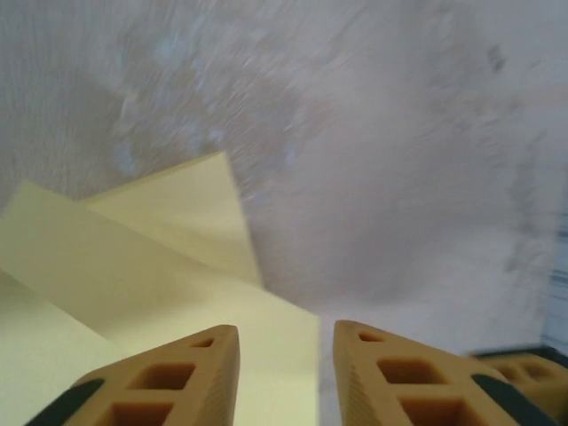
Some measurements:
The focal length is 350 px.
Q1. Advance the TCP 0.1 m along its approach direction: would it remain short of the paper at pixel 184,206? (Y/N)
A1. N

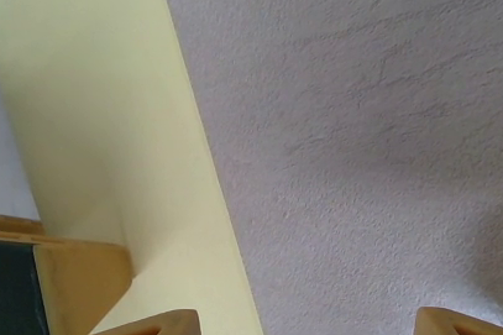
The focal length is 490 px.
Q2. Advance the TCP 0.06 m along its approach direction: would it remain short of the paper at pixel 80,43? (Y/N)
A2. Y

